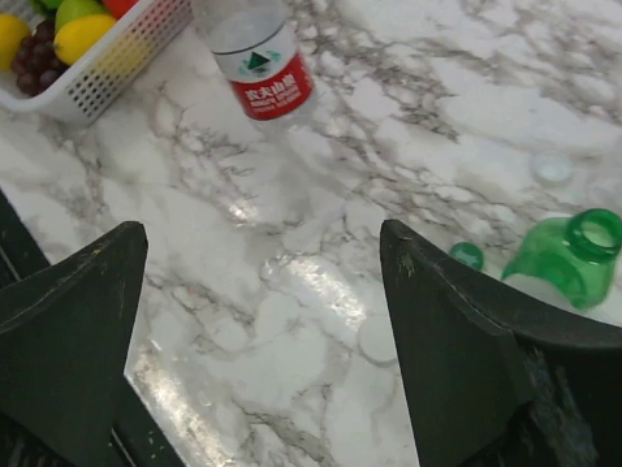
Is it accurate to tell a viewer of this photo that the small white cap at pixel (375,337) sits on the right side of the green bottle at pixel (571,253)?
Answer: no
Were this image turned on its side clockwise, would the green bottle at pixel (571,253) be shown above or below the small white cap at pixel (375,337)?
Answer: below
Scrolling through this picture from its lower end, which of the small white cap at pixel (375,337) or the green bottle at pixel (571,253) do you come across first?
Answer: the small white cap
